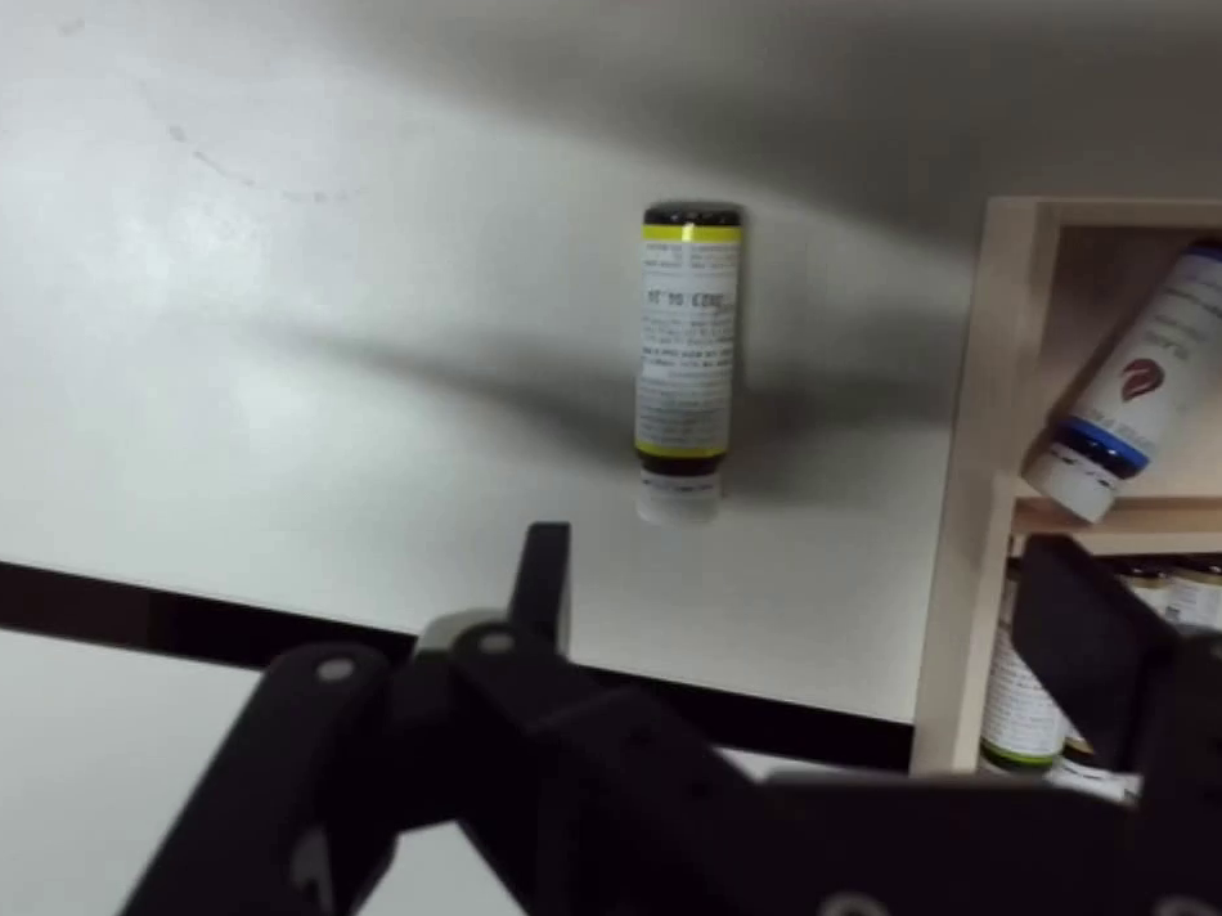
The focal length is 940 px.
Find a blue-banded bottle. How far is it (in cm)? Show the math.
Position in the image: (1167, 363)
Edges: (1113, 347), (1192, 406)
Apparent span = √((1192 - 1113)² + (406 - 347)²) = 99 px
Real span ≈ 2.5 cm
Distance = focal length · real span / apparent span = 940 · 2.5 / 99 = 23.7 cm
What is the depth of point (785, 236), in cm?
24.3
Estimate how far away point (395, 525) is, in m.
0.25
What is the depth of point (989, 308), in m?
0.25
